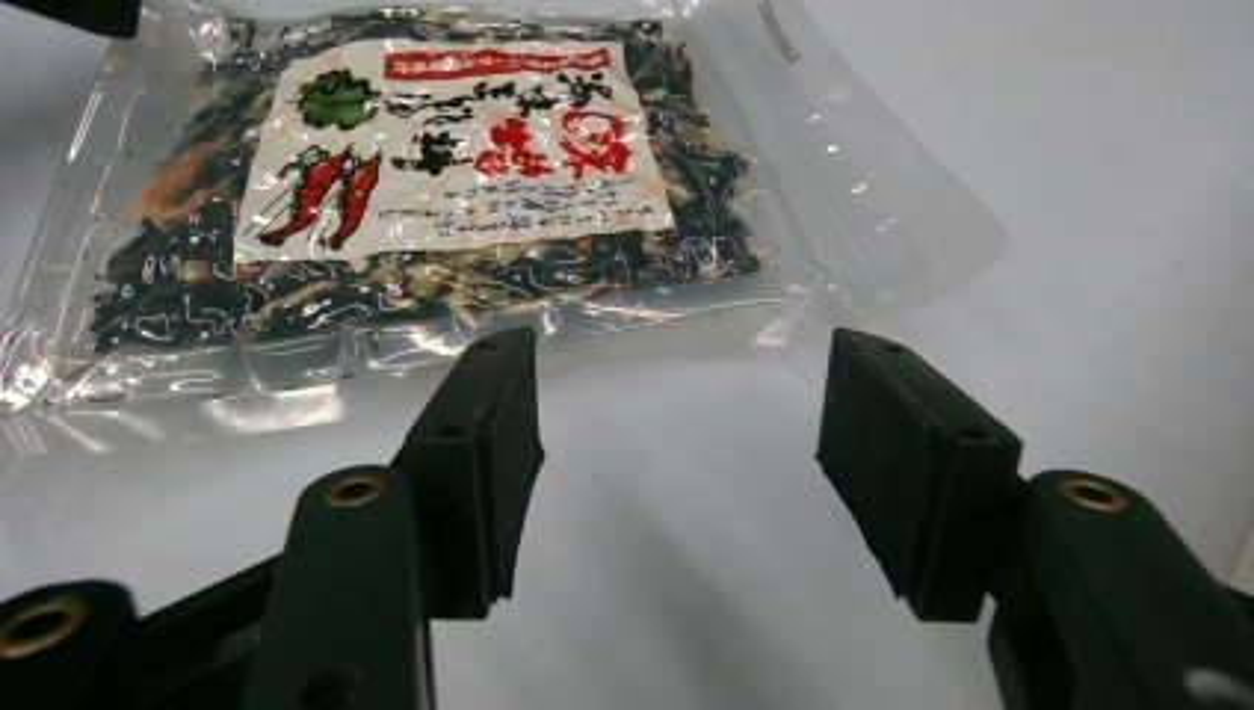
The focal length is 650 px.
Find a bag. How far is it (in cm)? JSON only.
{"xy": [445, 178], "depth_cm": 18.7}
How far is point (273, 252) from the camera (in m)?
0.17
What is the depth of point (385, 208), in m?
0.18
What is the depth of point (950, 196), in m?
0.21
